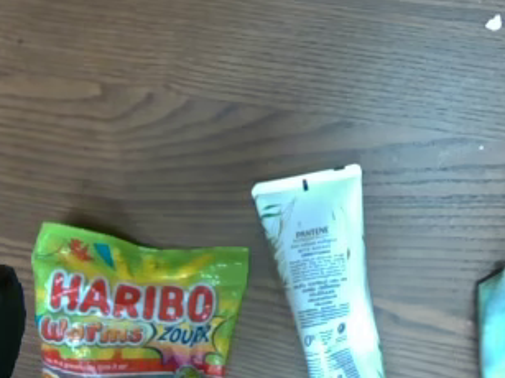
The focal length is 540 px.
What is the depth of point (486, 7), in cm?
38.4
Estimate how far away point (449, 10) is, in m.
0.386
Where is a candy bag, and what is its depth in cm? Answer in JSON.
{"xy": [135, 303], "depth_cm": 34.9}
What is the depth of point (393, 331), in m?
0.370
